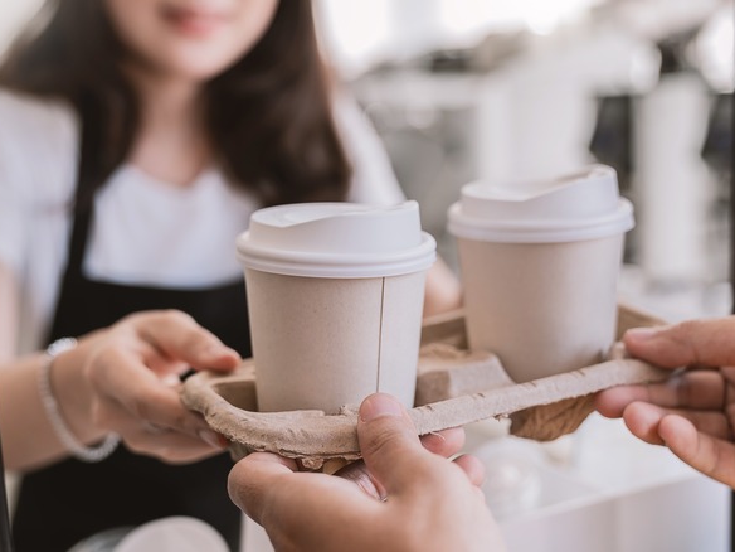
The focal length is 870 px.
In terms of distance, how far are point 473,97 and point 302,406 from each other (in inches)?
111

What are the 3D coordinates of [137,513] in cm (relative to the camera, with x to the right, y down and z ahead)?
(-31, 32, 114)

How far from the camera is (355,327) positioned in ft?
1.67

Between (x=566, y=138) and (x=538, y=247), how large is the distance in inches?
123

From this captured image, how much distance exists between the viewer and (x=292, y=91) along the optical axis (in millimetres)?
1173

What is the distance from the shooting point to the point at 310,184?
119 centimetres

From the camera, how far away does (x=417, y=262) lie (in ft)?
1.66

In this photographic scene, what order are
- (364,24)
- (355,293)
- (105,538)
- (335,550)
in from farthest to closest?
(364,24) > (105,538) > (355,293) > (335,550)

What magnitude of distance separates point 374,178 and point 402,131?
5.97 ft

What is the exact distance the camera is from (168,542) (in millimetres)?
673

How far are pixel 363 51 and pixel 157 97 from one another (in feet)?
8.71

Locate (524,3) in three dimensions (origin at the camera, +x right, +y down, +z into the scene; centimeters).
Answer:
(63, -110, 350)

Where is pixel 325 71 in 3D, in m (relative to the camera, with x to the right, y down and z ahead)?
(-0.06, -0.29, 1.22)

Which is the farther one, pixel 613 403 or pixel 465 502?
pixel 613 403

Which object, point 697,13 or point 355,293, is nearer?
point 355,293

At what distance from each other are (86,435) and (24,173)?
0.40 m

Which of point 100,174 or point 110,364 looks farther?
point 100,174

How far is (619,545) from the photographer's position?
74 centimetres

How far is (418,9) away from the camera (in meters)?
3.83

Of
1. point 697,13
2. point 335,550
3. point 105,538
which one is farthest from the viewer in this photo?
point 697,13

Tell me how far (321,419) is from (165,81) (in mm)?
800

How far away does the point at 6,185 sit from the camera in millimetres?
1110

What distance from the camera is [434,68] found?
3.20m
